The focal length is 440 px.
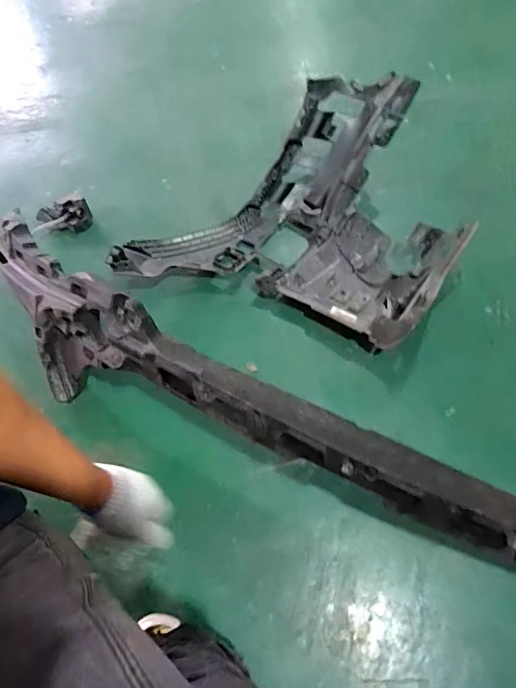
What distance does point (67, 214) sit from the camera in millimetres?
966

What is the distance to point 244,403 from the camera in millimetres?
567

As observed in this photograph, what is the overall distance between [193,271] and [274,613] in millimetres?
620

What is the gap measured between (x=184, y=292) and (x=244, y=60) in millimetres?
714

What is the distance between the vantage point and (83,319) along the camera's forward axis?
71.2 cm

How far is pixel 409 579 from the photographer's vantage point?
673 millimetres

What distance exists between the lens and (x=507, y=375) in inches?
32.11

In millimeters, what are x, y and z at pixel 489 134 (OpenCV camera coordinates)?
(537, -488, 1085)

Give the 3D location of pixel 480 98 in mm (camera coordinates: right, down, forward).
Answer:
(543, -601, 1143)

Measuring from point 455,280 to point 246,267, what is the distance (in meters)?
0.409

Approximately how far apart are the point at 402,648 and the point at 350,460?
33.0 centimetres

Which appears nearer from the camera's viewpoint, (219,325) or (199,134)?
(219,325)

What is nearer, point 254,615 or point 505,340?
point 254,615

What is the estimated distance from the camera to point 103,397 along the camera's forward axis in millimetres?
787

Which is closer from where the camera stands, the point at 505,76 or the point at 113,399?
the point at 113,399

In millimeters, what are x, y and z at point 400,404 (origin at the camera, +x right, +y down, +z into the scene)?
(247, 106, 786)

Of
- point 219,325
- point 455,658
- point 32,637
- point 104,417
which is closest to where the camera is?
point 32,637

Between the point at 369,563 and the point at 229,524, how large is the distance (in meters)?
0.225

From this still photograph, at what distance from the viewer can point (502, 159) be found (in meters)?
1.041

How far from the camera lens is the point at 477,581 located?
664 mm

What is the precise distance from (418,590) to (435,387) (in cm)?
33.2

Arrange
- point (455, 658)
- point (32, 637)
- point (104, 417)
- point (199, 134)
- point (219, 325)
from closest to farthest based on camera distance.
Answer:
point (32, 637), point (455, 658), point (104, 417), point (219, 325), point (199, 134)

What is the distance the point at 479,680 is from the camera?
623 mm
